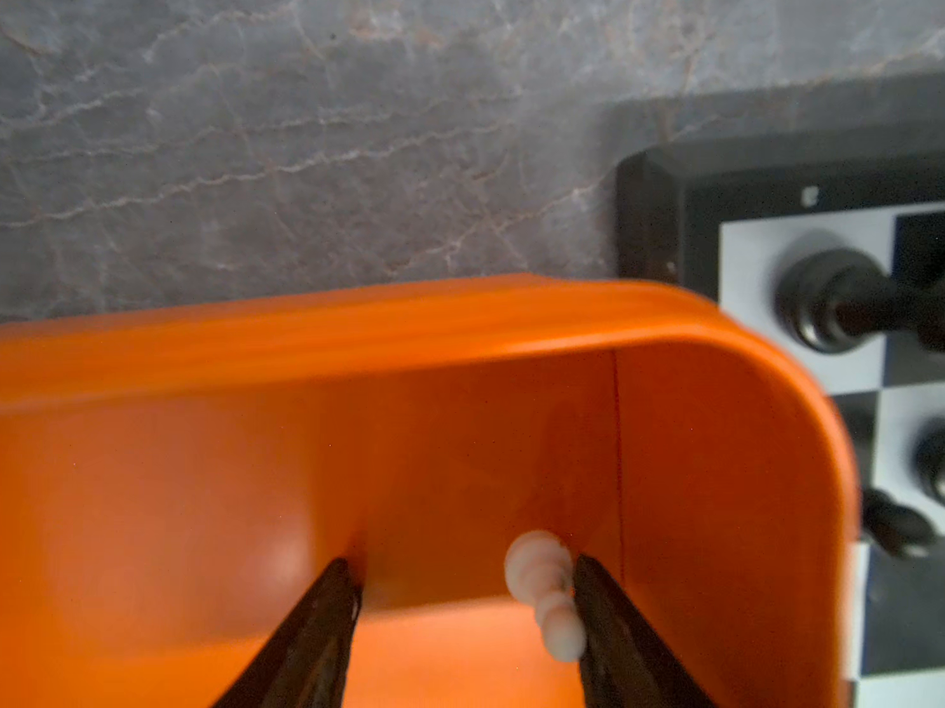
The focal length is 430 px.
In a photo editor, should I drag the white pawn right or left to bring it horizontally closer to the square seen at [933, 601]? Right.
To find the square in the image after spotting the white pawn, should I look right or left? Right.
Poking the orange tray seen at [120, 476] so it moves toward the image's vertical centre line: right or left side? Left.
